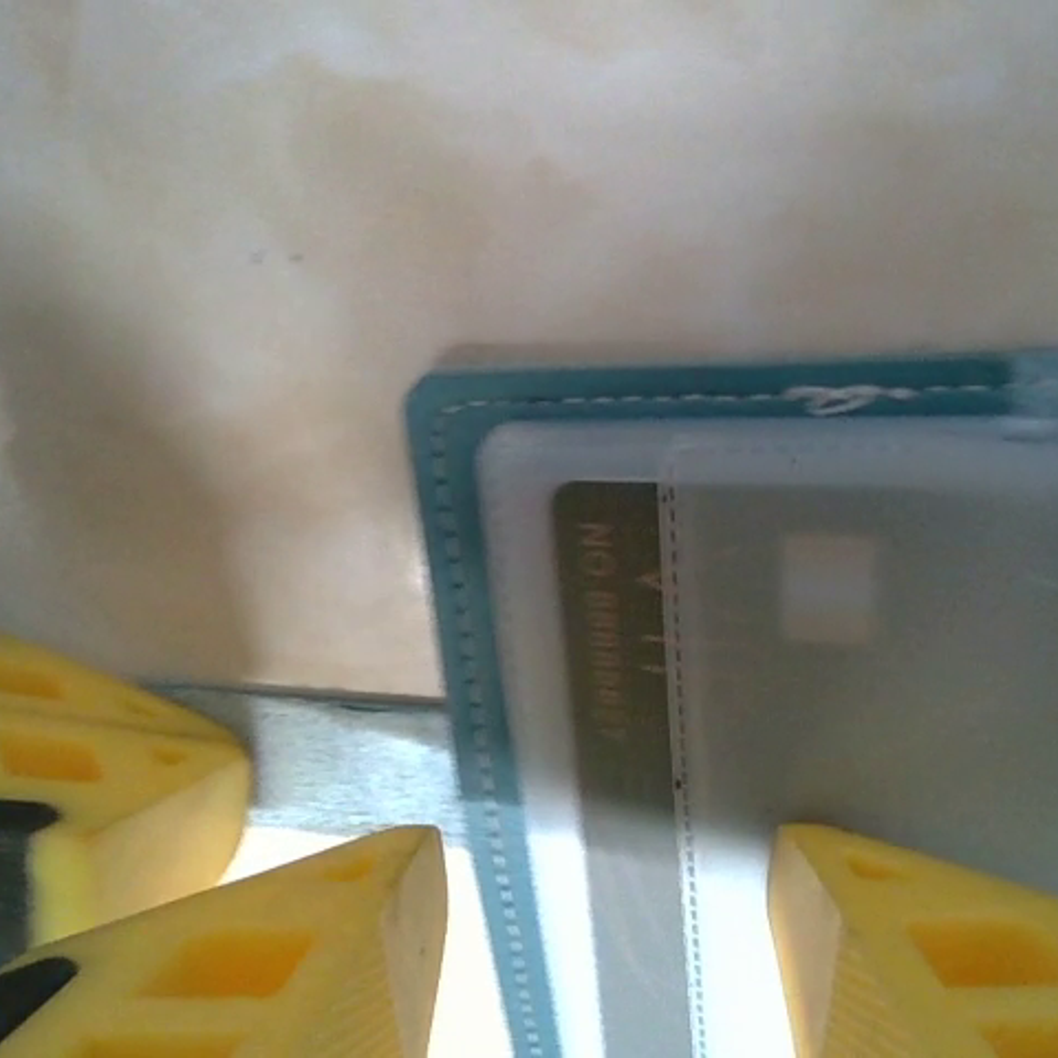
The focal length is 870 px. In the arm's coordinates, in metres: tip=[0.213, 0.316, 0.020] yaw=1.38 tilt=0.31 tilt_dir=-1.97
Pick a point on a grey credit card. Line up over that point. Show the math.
Grey credit card: pixel (602, 519)
Spot straight below the gripper: (637, 806)
Gap right in the image ≈ -0.004 m
Gap up in the image ≈ 0.036 m
Image right, in the arm's axes = (cos(yaw), sin(yaw)) = (cos(1.38), sin(1.38)) = (0.190, 0.982)
Image up, in the arm's axes = (-sin(yaw), cos(yaw)) = (-0.982, 0.190)
Move = gap right · image right + gap up · image up = -0.004 · (0.190, 0.982) + 0.036 · (-0.982, 0.190) = (-0.036, 0.003) m
Target = tip + move = (0.213, 0.316) + (-0.036, 0.003) = (0.177, 0.319) m
Length of the move = √((-0.036)² + 0.003²) = 0.036 m
Already lined up (within 0.02 m)? 0.036 ≥ 0.02, so no
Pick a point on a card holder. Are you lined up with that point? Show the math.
Card holder: pixel (1006, 649)
Spot straight below the gripper: (637, 806)
Gap right in the image ≈ 0.036 m
Gap up in the image ≈ 0.026 m
Image right, in the arm's axes = (cos(yaw), sin(yaw)) = (cos(1.38), sin(1.38)) = (0.190, 0.982)
Image up, in the arm's axes = (-sin(yaw), cos(yaw)) = (-0.982, 0.190)
Move = gap right · image right + gap up · image up = 0.036 · (0.190, 0.982) + 0.026 · (-0.982, 0.190) = (-0.019, 0.040) m
Target = tip + move = (0.213, 0.316) + (-0.019, 0.040) = (0.194, 0.356) m
Length of the move = √((-0.019)² + 0.040²) = 0.044 m
Lined up (within 0.02 m)? 0.044 ≥ 0.02, so no
